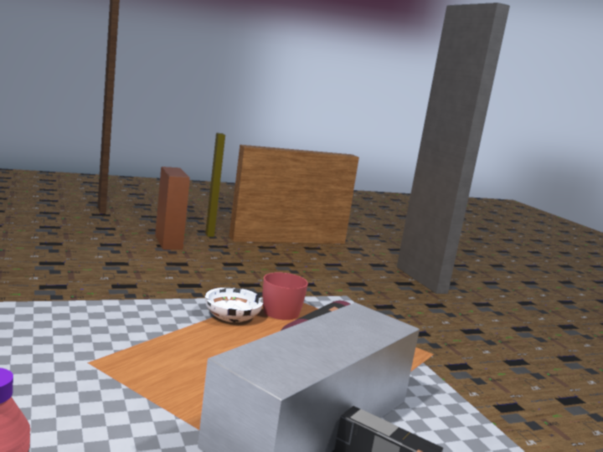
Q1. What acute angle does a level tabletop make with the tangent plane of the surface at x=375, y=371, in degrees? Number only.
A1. 90

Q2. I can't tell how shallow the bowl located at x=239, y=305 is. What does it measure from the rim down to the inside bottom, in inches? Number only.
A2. 1.0

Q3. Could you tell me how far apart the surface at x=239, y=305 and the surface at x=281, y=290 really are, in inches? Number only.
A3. 3.1

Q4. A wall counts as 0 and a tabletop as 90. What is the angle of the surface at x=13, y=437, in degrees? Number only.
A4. 27

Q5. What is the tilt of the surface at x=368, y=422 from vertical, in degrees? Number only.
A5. 90

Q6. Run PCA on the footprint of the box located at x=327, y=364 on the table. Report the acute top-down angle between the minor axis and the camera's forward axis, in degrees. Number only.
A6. 51

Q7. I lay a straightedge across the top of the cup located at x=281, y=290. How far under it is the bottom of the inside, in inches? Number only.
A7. 2.0

